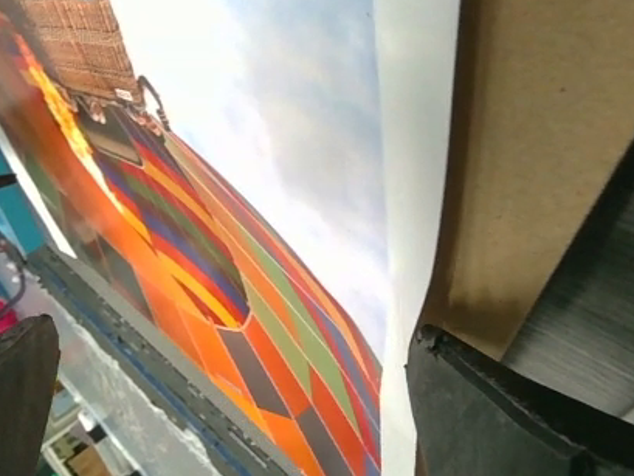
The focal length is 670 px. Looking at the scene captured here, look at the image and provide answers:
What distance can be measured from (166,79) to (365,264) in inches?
2.84

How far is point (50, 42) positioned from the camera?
22.1cm

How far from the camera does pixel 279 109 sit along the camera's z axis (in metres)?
0.15

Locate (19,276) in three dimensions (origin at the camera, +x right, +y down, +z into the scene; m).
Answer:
(-0.350, 0.045, 0.755)

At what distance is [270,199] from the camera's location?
0.586 feet

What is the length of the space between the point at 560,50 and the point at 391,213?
5.4cm

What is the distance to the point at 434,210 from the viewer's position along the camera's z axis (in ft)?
0.44

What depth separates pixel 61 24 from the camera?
0.20 m

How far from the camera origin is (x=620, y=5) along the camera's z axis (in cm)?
9.0

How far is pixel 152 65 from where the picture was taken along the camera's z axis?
17.8 centimetres

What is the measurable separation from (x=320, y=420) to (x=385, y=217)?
0.14 metres

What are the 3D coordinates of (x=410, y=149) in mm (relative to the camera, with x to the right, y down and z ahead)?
(17, -16, 128)

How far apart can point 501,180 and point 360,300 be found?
6.6cm

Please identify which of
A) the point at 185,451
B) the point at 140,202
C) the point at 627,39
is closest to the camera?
the point at 627,39

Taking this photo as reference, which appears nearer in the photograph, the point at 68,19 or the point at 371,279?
the point at 371,279

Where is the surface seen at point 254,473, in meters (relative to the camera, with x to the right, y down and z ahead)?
(-0.041, 0.154, 0.433)

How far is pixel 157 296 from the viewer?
1.108 ft

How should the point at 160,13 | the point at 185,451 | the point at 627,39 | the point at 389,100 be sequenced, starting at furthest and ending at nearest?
the point at 185,451 → the point at 160,13 → the point at 389,100 → the point at 627,39

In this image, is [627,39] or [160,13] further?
[160,13]

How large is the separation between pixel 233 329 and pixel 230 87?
14.2cm

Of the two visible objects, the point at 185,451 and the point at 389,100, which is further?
the point at 185,451

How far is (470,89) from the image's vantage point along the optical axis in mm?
111

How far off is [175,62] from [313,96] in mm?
49
